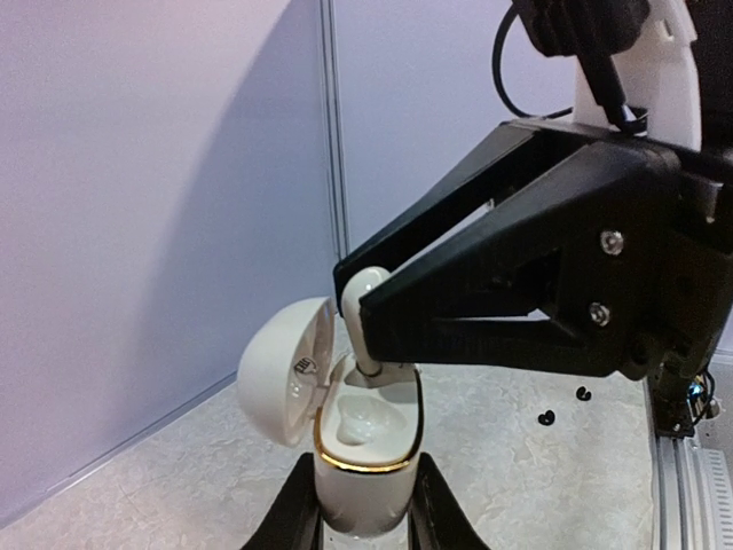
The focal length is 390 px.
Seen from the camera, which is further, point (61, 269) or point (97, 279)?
point (97, 279)

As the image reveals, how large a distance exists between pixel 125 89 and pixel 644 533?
0.904 metres

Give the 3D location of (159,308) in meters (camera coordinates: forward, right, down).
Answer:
(0.578, -0.333, 0.064)

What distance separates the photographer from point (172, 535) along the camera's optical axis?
35.4cm

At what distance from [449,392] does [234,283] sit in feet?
1.446

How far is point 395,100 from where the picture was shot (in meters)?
0.822

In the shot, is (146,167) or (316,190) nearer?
(146,167)

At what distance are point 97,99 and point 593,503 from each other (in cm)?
85.0

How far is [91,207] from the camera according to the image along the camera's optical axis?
457 mm

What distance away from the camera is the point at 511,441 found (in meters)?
0.492

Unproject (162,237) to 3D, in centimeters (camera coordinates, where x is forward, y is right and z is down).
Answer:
(57.0, -32.4, -5.1)

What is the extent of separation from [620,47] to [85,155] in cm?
59.2

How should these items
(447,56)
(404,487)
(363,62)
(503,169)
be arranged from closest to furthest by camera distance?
(404,487) → (503,169) → (447,56) → (363,62)

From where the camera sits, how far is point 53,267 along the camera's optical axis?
415mm

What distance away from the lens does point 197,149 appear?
608 millimetres

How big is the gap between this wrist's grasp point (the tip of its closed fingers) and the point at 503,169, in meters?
0.092

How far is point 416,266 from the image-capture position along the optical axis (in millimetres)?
84

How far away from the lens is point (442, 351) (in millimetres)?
88

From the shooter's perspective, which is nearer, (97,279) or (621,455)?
(621,455)

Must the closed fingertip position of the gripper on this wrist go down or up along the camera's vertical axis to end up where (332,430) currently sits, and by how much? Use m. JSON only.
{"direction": "up", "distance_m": 0.021}

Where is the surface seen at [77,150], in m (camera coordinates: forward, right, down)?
(0.425, -0.398, -0.165)

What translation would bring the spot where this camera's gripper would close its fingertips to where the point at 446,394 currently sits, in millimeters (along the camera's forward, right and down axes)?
(522, 137, 154)

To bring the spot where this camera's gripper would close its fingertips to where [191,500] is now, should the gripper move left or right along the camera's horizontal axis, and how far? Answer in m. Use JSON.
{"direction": "left", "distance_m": 0.222}

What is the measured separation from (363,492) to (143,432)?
2.100ft

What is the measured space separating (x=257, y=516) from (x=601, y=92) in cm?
50.5

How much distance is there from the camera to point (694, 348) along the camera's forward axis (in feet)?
0.266

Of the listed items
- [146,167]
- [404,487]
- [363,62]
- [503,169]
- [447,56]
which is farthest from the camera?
[363,62]
